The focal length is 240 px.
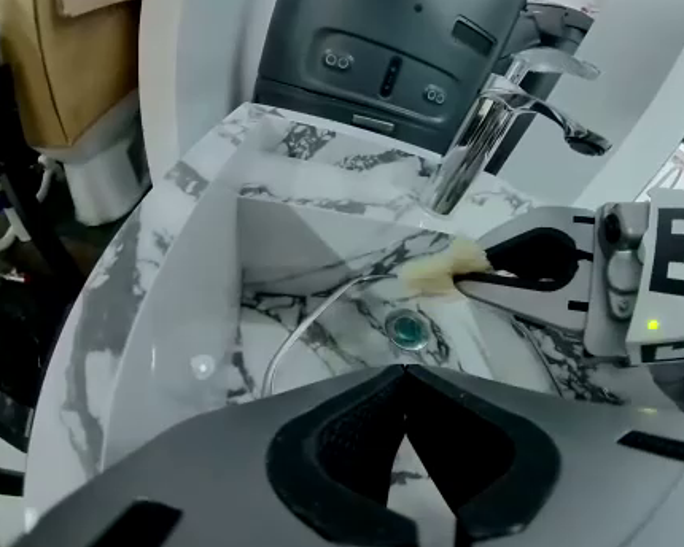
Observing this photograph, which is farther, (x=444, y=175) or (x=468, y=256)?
(x=444, y=175)

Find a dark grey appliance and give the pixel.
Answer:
(403,7)

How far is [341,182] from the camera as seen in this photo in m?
0.234

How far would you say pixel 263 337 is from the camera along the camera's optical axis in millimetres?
255

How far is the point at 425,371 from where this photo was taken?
96 millimetres

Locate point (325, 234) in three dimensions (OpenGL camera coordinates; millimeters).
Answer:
(-16, 36, -222)

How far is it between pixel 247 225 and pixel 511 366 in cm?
37.3

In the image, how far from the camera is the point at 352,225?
0.701 ft

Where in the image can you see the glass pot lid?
[304,312]

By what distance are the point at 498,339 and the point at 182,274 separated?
0.380 metres

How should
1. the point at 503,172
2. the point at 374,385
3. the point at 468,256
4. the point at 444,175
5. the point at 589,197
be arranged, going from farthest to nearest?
the point at 503,172 > the point at 589,197 > the point at 444,175 > the point at 468,256 > the point at 374,385

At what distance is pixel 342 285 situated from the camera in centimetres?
28.5

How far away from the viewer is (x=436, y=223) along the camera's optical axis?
0.756ft

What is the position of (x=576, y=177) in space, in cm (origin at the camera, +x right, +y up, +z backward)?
(44.1, 18.1, -29.7)

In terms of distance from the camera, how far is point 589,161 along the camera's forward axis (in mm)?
267

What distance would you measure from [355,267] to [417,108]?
45.8 cm

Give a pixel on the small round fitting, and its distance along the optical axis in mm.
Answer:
(406, 328), 297 mm

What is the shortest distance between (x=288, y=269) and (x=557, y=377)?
1.248 feet

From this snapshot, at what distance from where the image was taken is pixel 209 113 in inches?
21.18

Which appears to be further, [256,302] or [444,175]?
[256,302]
